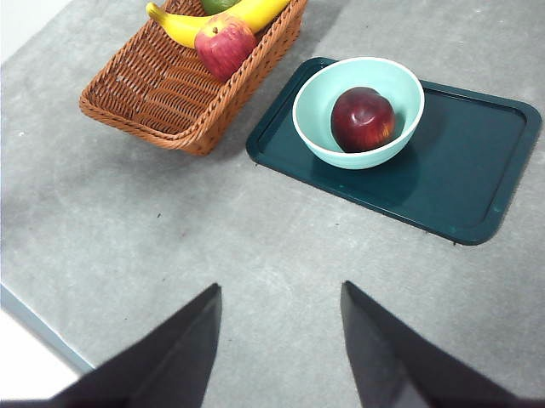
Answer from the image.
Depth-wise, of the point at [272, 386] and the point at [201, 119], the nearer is the point at [272, 386].
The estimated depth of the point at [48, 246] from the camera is 44 centimeters.
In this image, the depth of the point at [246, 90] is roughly 46 centimeters.
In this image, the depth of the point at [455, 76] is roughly 42 centimeters.
